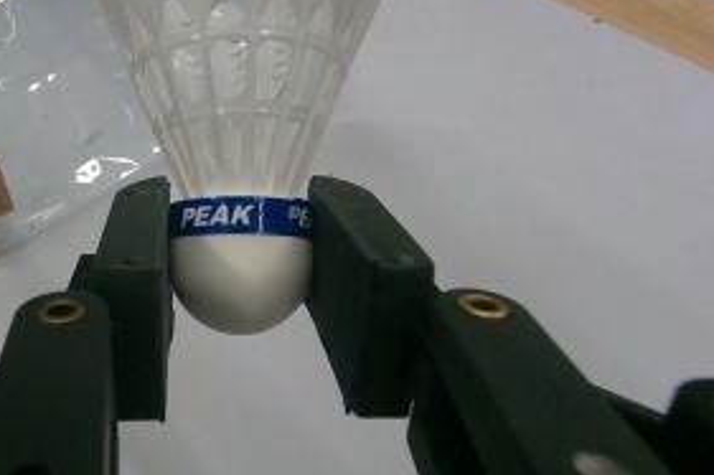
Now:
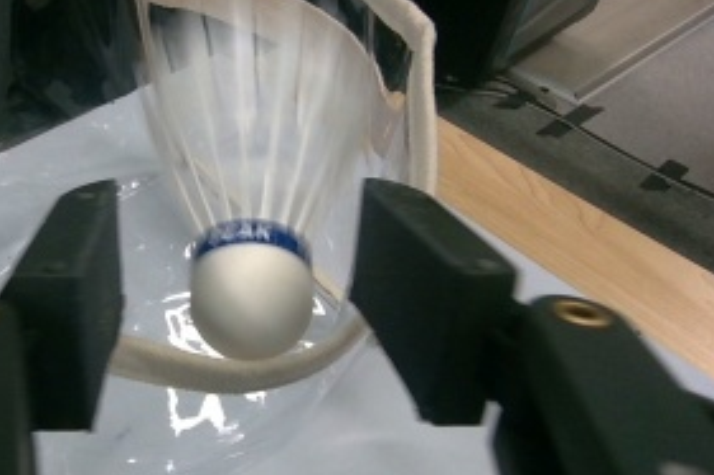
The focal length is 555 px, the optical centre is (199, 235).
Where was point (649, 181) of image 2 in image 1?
hidden
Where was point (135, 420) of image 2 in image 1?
[105, 128]
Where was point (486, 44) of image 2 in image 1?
out of view
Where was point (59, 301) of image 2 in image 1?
on the gripper
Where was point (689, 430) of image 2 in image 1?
on the gripper
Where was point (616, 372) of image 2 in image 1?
on the gripper
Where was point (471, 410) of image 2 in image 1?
on the gripper
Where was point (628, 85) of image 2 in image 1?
out of view
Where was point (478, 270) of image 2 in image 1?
on the gripper
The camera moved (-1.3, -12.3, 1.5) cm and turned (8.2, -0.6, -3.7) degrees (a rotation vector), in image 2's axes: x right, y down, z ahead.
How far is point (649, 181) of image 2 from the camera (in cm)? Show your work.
Match in image 1: hidden, so can't triangulate
Estimated depth ≈ 137.7 cm
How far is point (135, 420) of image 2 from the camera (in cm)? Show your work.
Match in image 1: (105, 128)
Lens distortion: small
With the camera's turn undone = (105, 128) rotated by (-8.2, 0.6, 3.7) degrees = (117, 203)
Shift in y = 203 - 420 = -217 px
Pixels from centre = 203 - 235 = -32 px
Depth = (focal length * move down - pixels from centre * move ahead) / shift = (555 * (-12.3) - (-32) * 1.5) / (-217) = (-6826.5 - (-48)) / (-217) = -6778.5 / (-217) = 31.2 cm
